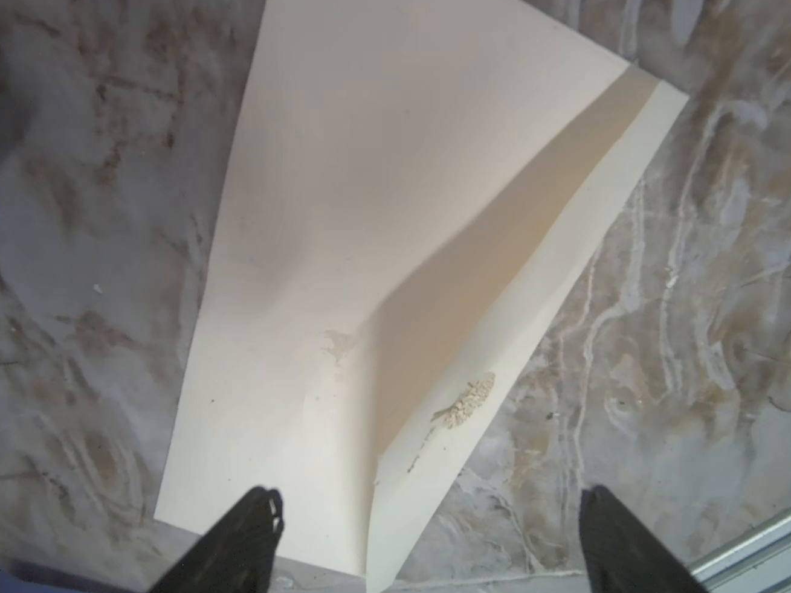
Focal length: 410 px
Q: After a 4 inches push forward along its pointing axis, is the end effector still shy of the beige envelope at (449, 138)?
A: Nope
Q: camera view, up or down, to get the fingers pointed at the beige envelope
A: up
